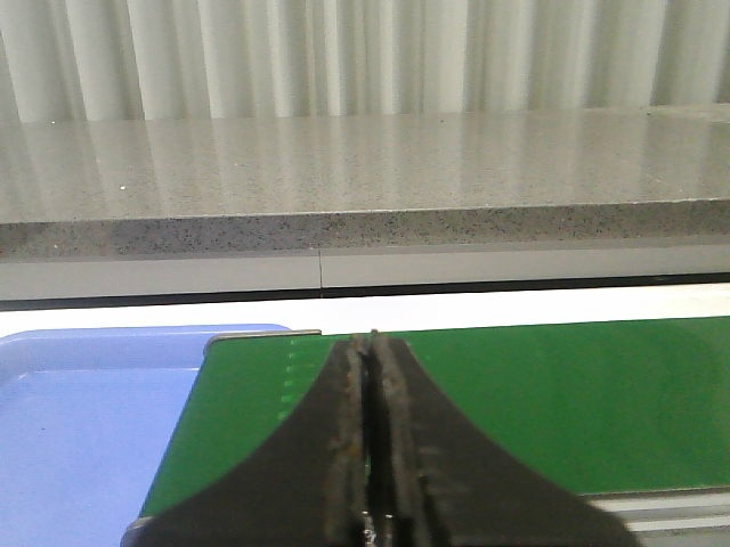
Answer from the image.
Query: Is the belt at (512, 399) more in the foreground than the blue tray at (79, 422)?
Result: Yep.
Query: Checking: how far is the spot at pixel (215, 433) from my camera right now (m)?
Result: Roughly 0.286 meters.
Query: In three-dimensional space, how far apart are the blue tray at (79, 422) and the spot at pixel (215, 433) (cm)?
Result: Roughly 15.4 centimeters.
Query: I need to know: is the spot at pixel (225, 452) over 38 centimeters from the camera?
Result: Nope.
